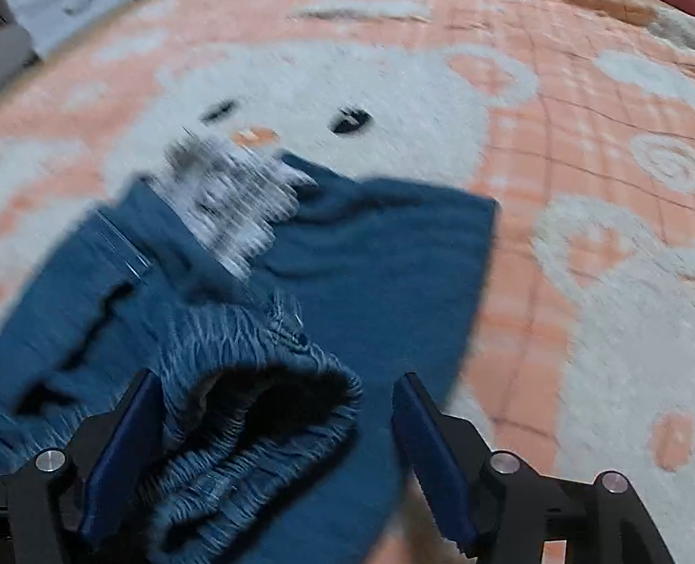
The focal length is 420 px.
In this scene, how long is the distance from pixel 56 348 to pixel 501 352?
7.00 inches

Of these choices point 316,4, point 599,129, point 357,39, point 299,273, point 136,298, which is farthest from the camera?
point 316,4

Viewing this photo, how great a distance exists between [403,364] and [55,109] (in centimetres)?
50.4

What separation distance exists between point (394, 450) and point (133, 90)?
42.2cm

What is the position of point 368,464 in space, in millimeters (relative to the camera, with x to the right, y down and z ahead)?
(8, 58, 122)

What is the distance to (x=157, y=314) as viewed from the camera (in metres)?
0.141

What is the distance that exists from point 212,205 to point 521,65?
0.276m

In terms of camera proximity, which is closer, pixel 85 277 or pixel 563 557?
pixel 563 557

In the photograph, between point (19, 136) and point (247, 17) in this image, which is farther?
point (247, 17)

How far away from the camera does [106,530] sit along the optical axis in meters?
0.059

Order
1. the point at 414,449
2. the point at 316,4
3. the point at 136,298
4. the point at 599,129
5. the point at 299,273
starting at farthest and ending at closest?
the point at 316,4 → the point at 599,129 → the point at 299,273 → the point at 136,298 → the point at 414,449

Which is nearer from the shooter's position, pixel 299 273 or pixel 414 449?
pixel 414 449

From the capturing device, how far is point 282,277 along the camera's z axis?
16.6 centimetres

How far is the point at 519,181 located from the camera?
0.702ft

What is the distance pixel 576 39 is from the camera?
311 mm

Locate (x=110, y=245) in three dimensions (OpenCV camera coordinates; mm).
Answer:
(-102, -16, 156)

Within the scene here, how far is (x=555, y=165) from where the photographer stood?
8.56 inches

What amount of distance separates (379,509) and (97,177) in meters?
0.303

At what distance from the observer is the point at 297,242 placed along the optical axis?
0.175 metres

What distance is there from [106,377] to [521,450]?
15.4cm

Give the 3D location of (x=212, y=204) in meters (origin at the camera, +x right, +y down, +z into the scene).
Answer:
(-0.062, -0.036, 0.180)

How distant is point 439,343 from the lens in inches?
5.67

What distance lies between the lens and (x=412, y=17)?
0.364 m
